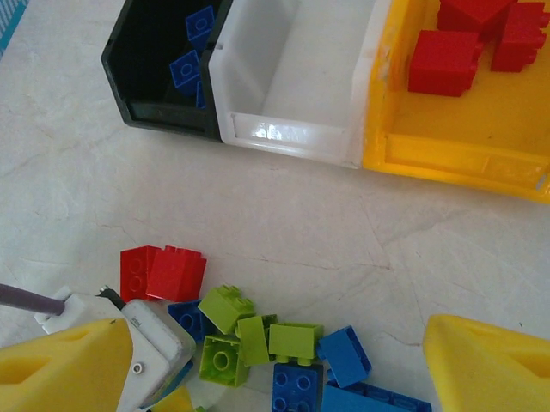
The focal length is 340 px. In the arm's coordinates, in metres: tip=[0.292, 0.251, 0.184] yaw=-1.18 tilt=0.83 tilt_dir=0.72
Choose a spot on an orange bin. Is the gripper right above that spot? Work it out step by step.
Orange bin: at (464, 129)
Going straight down, the gripper lands at: (354, 322)
Error right in the image ≈ 0.092 m
Error up in the image ≈ 0.136 m
Image right, in the arm's axes = (cos(yaw), sin(yaw)) = (cos(-1.18), sin(-1.18)) = (0.381, -0.925)
Image up, in the arm's axes = (-sin(yaw), cos(yaw)) = (0.925, 0.381)
Move = error right × image right + error up × image up = 0.092 × (0.381, -0.925) + 0.136 × (0.925, 0.381) = (0.161, -0.033) m
New position = tip + move = (0.292, 0.251) + (0.161, -0.033) = (0.453, 0.218) m
Distance to move = √(0.161² + (-0.033)²) = 0.164 m
Lined up (within 0.02 m)? 0.164 ≥ 0.02, so no
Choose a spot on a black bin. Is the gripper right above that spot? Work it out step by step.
Black bin: at (146, 81)
Going straight down, the gripper lands at: (354, 322)
Error right in the image ≈ -0.181 m
Error up in the image ≈ 0.229 m
Image right, in the arm's axes = (cos(yaw), sin(yaw)) = (cos(-1.18), sin(-1.18)) = (0.381, -0.925)
Image up, in the arm's axes = (-sin(yaw), cos(yaw)) = (0.925, 0.381)
Move = error right × image right + error up × image up = -0.181 × (0.381, -0.925) + 0.229 × (0.925, 0.381) = (0.143, 0.255) m
New position = tip + move = (0.292, 0.251) + (0.143, 0.255) = (0.435, 0.506) m
Distance to move = √(0.143² + 0.255²) = 0.292 m
Lined up (within 0.02 m)? 0.292 ≥ 0.02, so no
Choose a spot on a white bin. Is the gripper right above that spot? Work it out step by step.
White bin: at (292, 81)
Going straight down, the gripper lands at: (354, 322)
Error right in the image ≈ -0.038 m
Error up in the image ≈ 0.212 m
Image right, in the arm's axes = (cos(yaw), sin(yaw)) = (cos(-1.18), sin(-1.18)) = (0.381, -0.925)
Image up, in the arm's axes = (-sin(yaw), cos(yaw)) = (0.925, 0.381)
Move = error right × image right + error up × image up = -0.038 × (0.381, -0.925) + 0.212 × (0.925, 0.381) = (0.182, 0.116) m
New position = tip + move = (0.292, 0.251) + (0.182, 0.116) = (0.474, 0.367) m
Distance to move = √(0.182² + 0.116²) = 0.216 m
Lined up (within 0.02 m)? 0.216 ≥ 0.02, so no
